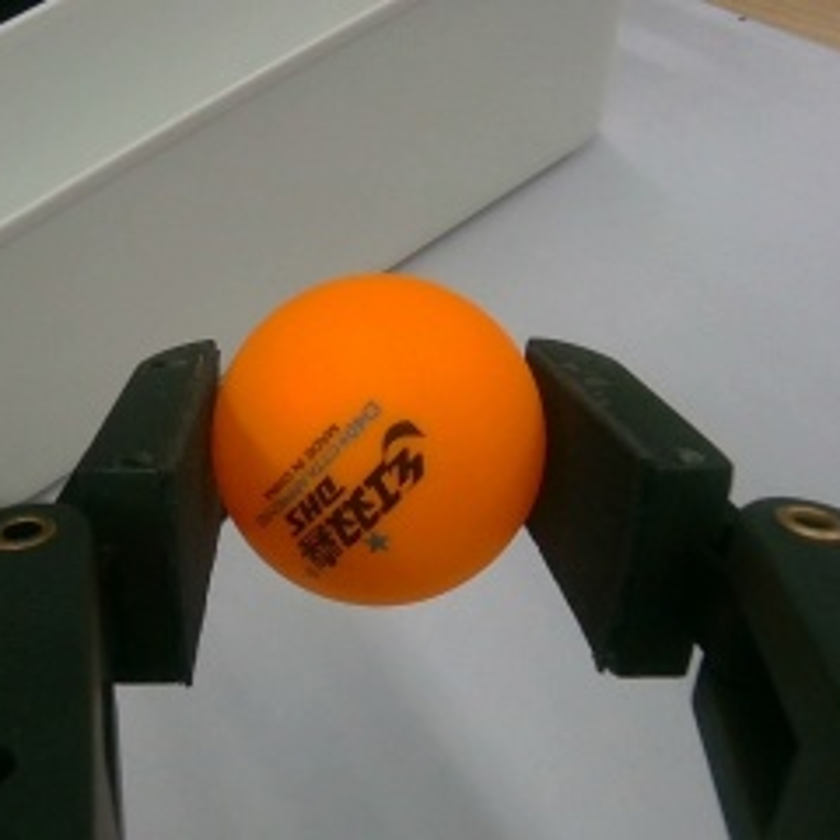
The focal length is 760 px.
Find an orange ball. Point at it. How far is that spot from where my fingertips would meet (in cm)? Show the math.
Where the fingertips would meet: at (377, 463), depth ≈ 11.2 cm
Orange ball: at (376, 435), depth ≈ 8.0 cm
Forward = object depth − fingertip depth = 8.0 − 11.2 = -3.2 cm
Right of the fingertips ≈ -0.3 cm
Down from the fingertips ≈ -0.5 cm
Straight-line distance = √(forward² + right² + down²) = √((-3.2)² + (-0.3)² + (-0.5)²) = 3.3 cm
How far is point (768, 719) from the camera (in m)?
0.07
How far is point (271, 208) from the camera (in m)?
0.22
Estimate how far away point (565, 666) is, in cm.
18.5
